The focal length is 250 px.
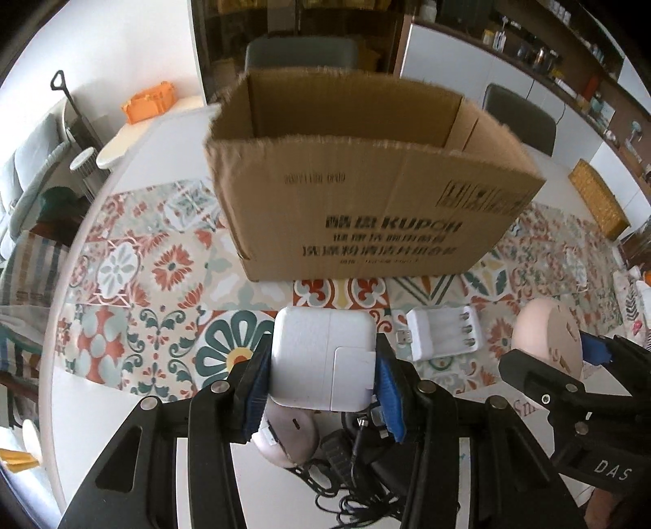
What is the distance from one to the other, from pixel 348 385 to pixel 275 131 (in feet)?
0.79

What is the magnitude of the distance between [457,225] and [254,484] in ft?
0.86

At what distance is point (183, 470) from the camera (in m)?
0.14

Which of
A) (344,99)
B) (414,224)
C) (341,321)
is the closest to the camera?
(341,321)

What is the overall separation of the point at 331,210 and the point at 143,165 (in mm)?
408

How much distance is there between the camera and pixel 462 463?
158mm

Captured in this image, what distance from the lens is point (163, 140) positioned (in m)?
0.37

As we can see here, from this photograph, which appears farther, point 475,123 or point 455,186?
point 475,123

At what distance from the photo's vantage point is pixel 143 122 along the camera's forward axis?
2.950ft

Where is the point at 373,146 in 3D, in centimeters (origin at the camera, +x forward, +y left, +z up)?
(10.6, -2.4, 6.2)

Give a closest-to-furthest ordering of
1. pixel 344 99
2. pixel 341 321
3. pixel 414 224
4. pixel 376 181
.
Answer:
pixel 341 321 < pixel 376 181 < pixel 414 224 < pixel 344 99

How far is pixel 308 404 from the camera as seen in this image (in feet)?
0.28

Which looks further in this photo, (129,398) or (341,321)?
(129,398)

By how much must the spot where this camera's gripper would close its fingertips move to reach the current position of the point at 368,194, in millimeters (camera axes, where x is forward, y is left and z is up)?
(6, -26, 82)

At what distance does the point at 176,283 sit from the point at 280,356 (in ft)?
0.65

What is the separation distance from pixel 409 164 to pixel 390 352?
9.3 cm

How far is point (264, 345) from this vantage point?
0.320ft

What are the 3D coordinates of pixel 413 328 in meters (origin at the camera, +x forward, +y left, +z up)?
(0.210, -0.081, -0.046)

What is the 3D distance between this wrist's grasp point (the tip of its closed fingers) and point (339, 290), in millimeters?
110

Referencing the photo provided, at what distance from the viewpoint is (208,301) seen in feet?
0.73

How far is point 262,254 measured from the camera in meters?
0.19

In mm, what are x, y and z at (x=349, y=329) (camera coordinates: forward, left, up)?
(94, -10, -20)

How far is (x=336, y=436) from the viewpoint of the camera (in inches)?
6.09

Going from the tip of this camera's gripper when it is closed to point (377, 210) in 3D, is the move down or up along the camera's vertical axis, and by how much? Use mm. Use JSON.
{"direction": "up", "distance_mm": 76}

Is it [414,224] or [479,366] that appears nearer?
[414,224]

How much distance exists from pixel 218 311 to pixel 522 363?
239 mm

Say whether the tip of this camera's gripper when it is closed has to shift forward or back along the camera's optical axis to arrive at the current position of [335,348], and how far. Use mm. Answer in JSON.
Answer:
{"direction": "back", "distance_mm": 39}
